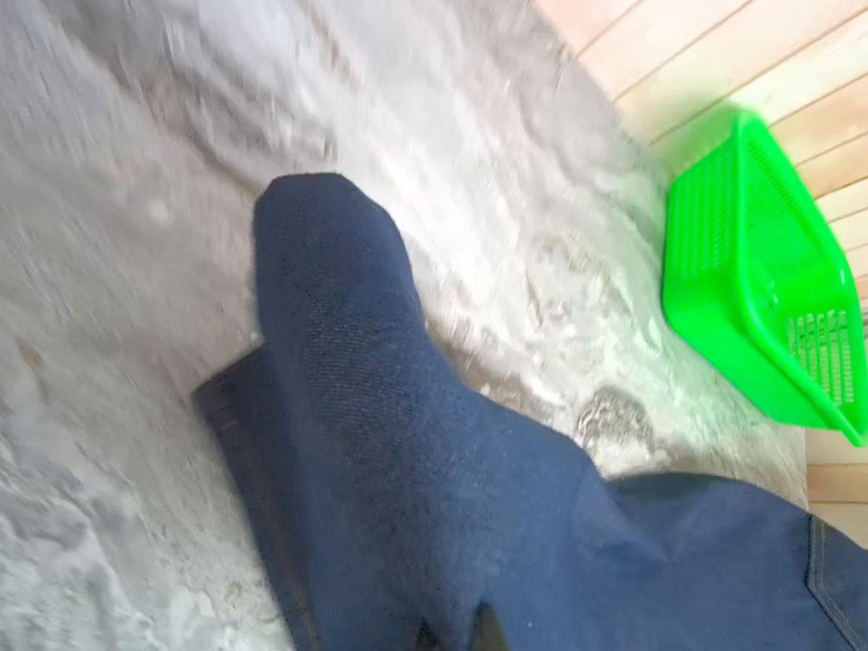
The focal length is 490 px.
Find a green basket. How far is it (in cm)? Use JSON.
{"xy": [792, 302], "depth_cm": 72.9}
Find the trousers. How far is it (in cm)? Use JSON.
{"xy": [729, 647], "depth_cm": 40.8}
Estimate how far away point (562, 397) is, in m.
0.403
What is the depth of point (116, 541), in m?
0.207
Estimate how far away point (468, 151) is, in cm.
38.4
